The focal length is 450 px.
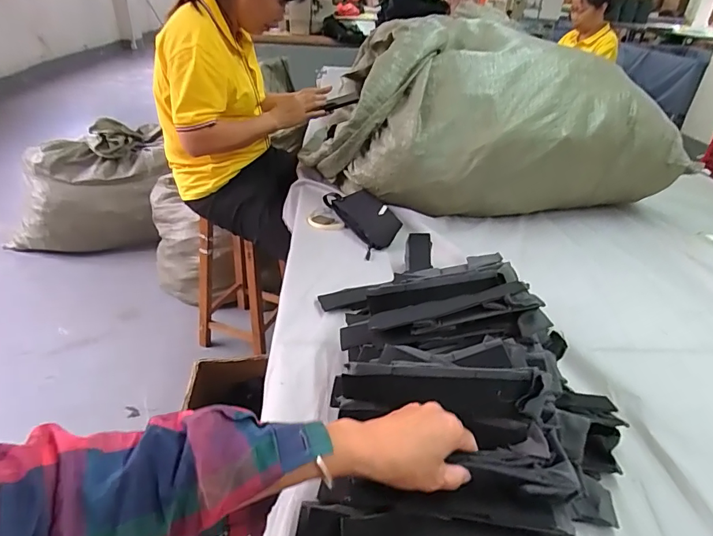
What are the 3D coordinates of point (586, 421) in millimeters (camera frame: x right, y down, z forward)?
(238, 159, 468)

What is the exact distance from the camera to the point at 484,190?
98.8 cm

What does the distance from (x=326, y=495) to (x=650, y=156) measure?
1.034 metres

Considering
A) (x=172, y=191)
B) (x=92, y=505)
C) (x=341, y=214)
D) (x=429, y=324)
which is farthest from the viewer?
(x=172, y=191)

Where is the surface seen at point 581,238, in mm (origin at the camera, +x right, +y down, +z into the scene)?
(490, -64, 988)

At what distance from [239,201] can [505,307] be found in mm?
924

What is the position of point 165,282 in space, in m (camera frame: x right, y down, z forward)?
(-0.798, 0.059, 1.895)

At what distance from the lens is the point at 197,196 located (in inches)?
50.29

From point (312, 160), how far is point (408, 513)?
33.33 inches

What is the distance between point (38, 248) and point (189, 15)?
5.437ft

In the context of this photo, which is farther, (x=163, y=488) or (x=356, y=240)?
(x=356, y=240)

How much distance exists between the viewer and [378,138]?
3.300ft

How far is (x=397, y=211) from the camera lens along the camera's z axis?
1.010 metres

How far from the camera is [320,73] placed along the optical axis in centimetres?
273.1

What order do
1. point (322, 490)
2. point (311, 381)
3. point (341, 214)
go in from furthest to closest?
point (341, 214), point (311, 381), point (322, 490)

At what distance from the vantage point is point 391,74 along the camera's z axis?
3.337 feet

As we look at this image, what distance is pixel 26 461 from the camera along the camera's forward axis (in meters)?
0.268

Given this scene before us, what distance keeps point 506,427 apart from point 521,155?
2.255 ft

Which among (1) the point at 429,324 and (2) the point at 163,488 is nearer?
(2) the point at 163,488

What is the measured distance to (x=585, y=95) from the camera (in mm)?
999

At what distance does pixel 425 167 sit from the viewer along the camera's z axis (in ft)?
3.138

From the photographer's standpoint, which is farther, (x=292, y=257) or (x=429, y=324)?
(x=292, y=257)

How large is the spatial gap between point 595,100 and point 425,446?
94.4 centimetres
